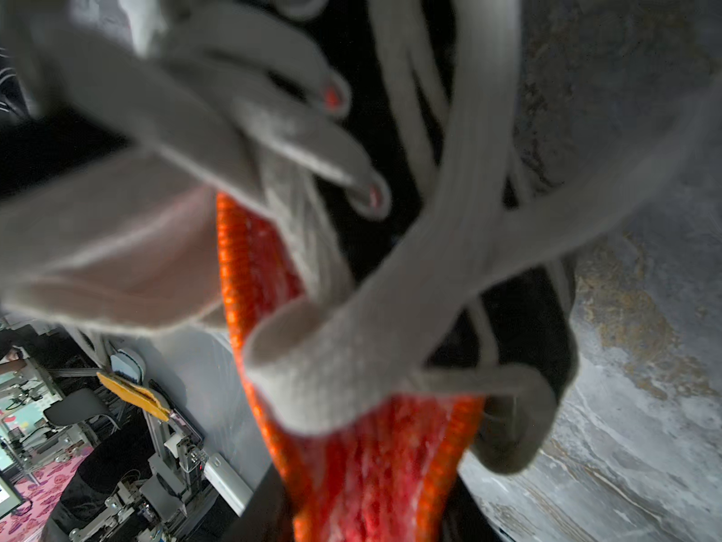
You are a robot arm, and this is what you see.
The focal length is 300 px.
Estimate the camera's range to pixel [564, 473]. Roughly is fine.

about 0.19 metres

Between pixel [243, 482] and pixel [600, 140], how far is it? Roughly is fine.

about 0.68 metres

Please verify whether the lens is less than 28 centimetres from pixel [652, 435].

yes

